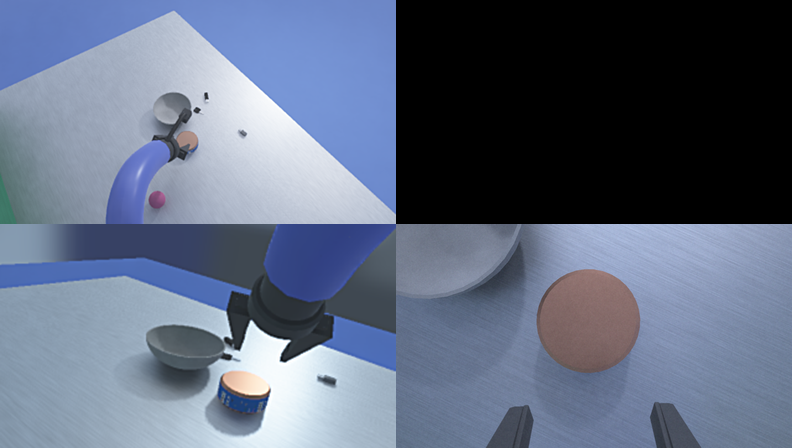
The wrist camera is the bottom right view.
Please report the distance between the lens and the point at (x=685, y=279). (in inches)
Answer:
8.3 in
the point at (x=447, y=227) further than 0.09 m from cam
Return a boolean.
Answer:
True
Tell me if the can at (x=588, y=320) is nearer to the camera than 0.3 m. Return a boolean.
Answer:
True
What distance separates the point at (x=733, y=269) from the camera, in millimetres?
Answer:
209 mm
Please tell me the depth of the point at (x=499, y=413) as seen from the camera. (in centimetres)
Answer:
21.9 cm
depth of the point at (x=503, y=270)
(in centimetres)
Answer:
21.7 cm
